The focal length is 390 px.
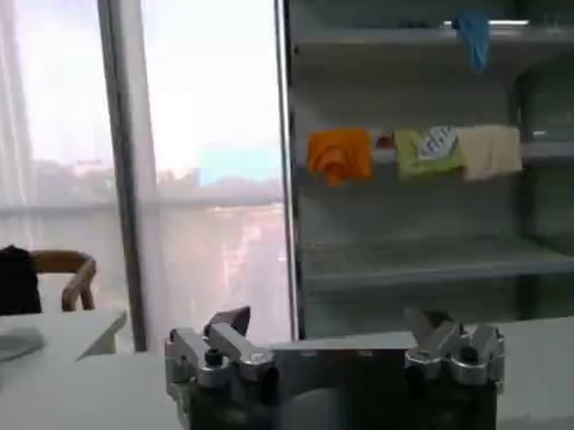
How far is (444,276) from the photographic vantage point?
1130 millimetres

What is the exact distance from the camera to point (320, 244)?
4.946ft

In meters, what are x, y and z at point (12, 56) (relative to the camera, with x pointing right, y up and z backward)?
(-1.130, 0.652, -1.646)

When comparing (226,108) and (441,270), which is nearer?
(441,270)

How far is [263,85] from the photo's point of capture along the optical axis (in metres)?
1.641

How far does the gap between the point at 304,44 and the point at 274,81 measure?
495 mm

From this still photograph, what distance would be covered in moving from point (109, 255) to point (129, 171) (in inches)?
15.15

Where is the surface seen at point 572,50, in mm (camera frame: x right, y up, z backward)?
(930, 536, -1209)

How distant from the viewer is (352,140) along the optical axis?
109.6cm

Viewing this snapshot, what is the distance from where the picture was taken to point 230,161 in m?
1.684

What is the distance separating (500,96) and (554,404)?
1.412 m

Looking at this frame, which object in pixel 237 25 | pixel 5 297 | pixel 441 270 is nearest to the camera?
pixel 441 270

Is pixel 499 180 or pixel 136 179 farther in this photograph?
pixel 136 179

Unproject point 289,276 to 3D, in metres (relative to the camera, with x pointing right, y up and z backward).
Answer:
(0.013, -0.281, -1.764)

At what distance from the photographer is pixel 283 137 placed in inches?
63.33

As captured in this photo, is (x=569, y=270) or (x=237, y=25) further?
(x=237, y=25)

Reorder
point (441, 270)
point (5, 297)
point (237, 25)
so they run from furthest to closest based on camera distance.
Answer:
point (237, 25), point (5, 297), point (441, 270)

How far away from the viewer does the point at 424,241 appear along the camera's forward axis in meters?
1.480

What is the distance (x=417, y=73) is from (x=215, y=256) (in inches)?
44.20

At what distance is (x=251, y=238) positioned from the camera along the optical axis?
1.716 m

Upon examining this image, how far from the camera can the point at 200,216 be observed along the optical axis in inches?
67.56

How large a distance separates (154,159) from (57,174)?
1.381 ft

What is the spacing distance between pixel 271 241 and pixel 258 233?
6.7 cm
